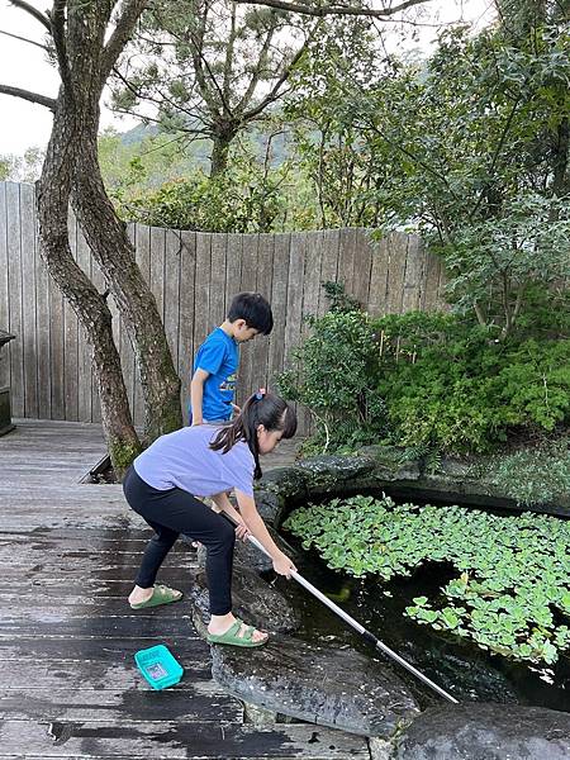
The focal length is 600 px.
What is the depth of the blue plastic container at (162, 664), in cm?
175.7
